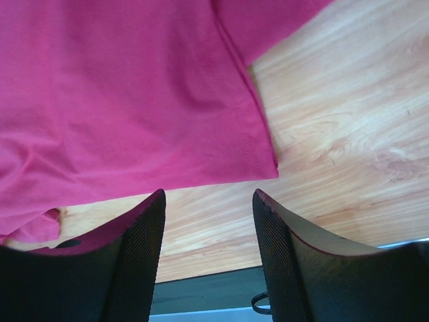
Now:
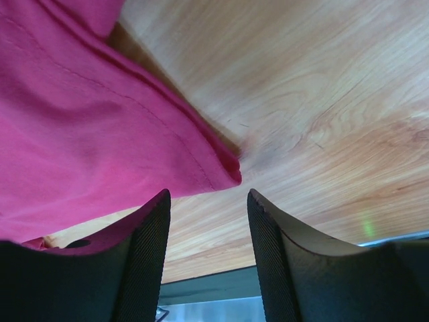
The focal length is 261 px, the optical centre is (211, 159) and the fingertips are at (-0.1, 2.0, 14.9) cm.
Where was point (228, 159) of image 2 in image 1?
[275, 158]
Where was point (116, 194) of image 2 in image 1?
[169, 175]
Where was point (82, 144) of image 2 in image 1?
[186, 126]
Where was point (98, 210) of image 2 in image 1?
[144, 187]
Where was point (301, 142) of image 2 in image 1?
[322, 156]
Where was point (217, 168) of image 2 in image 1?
[268, 162]
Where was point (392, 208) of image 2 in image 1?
[364, 220]
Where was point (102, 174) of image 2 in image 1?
[171, 155]
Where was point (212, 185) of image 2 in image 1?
[261, 174]
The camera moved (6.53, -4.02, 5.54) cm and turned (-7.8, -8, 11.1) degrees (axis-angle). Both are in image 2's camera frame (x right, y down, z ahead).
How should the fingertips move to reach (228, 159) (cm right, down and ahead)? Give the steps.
In image 1: (275, 158)
Lens distortion: small
Corrected for the turn = (275, 158) rotated by (7.8, 8, -11.1) degrees = (311, 105)
Parallax in x = 311 - 228 = 83 px
Pixels from centre = 311 - 211 = 100 px
Depth = (focal length · move right - pixels from centre · move ahead) / parallax = (261 · 6.53 - 100 · 5.54) / 83 = (1704.33 - 554) / 83 = 1150.33 / 83 = 13.9 cm
Right of the camera = (x - centre x) · depth / focal length = (228 - 211) · 13.9 / 261 = 0.9 cm
Down from the camera = (y - centre y) · depth / focal length = (159 - 159) · 13.9 / 261 = 0.0 cm
From the fingertips = (right, down, depth) - fingertips = (0.9, 0.0, 13.9) - (-0.1, 2.0, 14.9) = (1.0, -2.0, -1.0) cm
Between the fingers? no
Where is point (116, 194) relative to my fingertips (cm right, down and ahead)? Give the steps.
In image 1: (169, 175)
Lens distortion: small
Corrected for the turn = (169, 175) rotated by (7.8, 8, -11.1) degrees = (206, 144)
Parallax in x = 206 - 116 = 90 px
Pixels from centre = 206 - 211 = -5 px
Depth = (focal length · move right - pixels from centre · move ahead) / parallax = (261 · 6.53 - (-5) · 5.54) / 90 = (1704.33 - (-27.7)) / 90 = 1732.03 / 90 = 19.2 cm
Right of the camera = (x - centre x) · depth / focal length = (116 - 211) · 19.2 / 261 = -7.0 cm
Down from the camera = (y - centre y) · depth / focal length = (194 - 159) · 19.2 / 261 = 2.6 cm
From the fingertips = (right, down, depth) - fingertips = (-7.0, 2.6, 19.2) - (-0.1, 2.0, 14.9) = (-6.9, 0.6, 4.3) cm
Between the fingers? no
